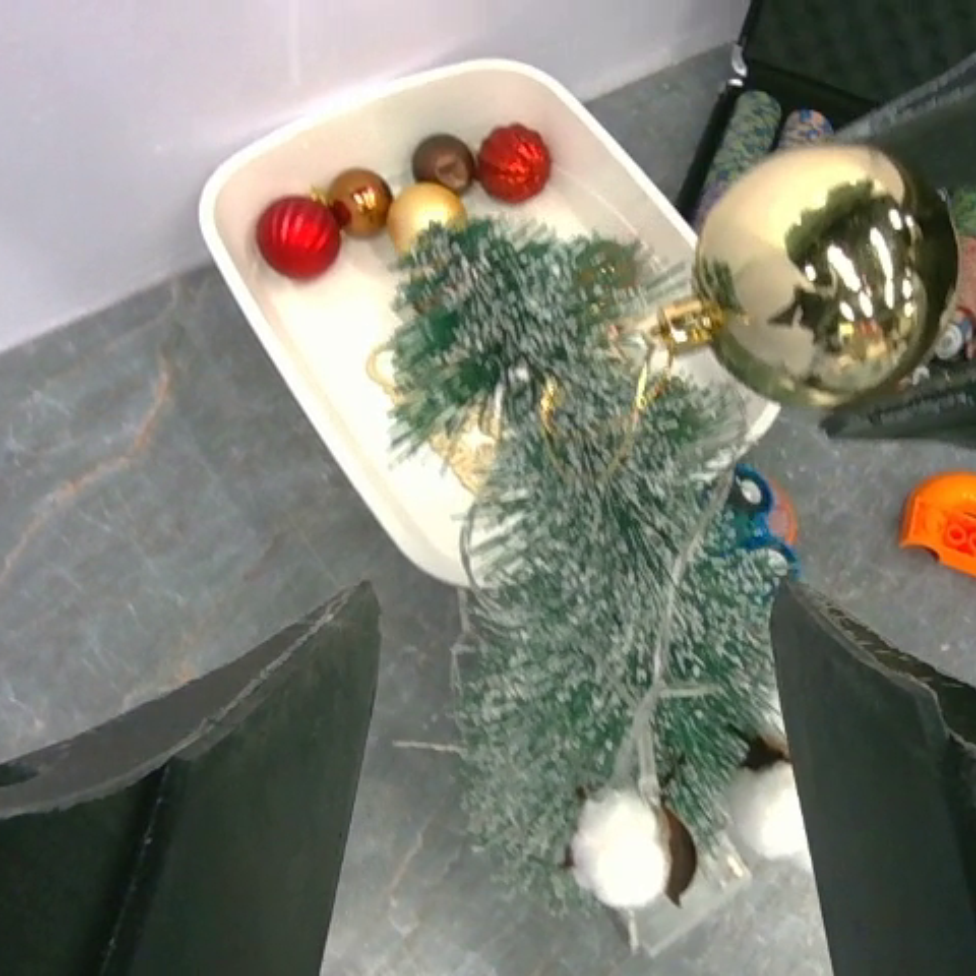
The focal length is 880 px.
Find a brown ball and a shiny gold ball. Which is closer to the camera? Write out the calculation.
Brown ball: pixel (444, 163), depth ≈ 63.8 cm
Shiny gold ball: pixel (828, 238), depth ≈ 17.4 cm
Comparison: 17.4 < 63.8
Closer to the camera: shiny gold ball
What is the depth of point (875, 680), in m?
0.10
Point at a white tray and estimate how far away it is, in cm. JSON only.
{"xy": [324, 320], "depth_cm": 62.3}
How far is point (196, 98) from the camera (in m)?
0.54
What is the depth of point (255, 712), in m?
0.09
